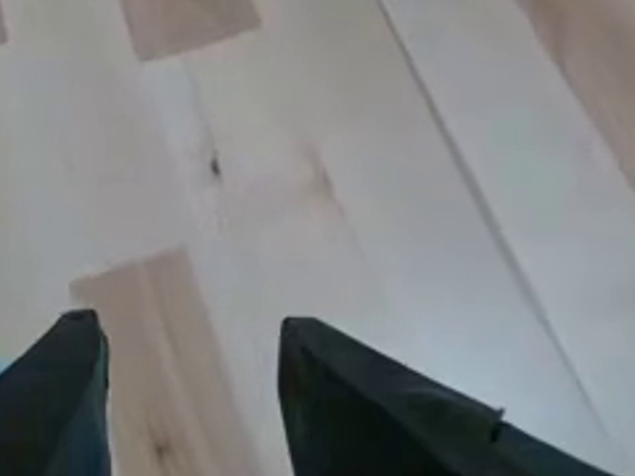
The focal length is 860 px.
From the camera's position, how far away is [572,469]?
7.2 centimetres

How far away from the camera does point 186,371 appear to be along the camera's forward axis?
0.258 meters

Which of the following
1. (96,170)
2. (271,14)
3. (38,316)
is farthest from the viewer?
(271,14)

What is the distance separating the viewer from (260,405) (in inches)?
10.08

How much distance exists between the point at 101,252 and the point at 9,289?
32mm

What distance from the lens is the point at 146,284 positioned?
0.269 m

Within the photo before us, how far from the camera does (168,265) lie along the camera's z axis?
0.272 meters

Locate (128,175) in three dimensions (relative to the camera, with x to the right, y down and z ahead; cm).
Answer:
(-6.4, -2.1, 28.4)

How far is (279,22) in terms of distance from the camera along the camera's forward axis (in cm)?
31.5

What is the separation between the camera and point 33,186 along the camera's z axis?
0.280m

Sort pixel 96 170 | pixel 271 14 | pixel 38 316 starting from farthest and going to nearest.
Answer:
pixel 271 14, pixel 96 170, pixel 38 316

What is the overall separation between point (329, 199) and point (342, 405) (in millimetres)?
199

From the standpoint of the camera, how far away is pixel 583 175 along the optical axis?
297 mm

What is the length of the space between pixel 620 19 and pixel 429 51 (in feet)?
0.218

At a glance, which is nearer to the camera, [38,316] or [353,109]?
[38,316]

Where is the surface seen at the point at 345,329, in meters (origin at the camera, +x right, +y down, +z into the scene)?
(0.007, 0.027, 0.268)

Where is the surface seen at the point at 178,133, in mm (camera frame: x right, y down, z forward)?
(-48, -36, 293)

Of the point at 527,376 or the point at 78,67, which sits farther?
the point at 78,67

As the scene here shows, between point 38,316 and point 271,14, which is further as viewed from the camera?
point 271,14

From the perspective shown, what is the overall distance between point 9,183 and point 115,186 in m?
0.037

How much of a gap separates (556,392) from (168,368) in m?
0.111

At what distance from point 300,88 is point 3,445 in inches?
9.74

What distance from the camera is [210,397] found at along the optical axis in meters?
0.256
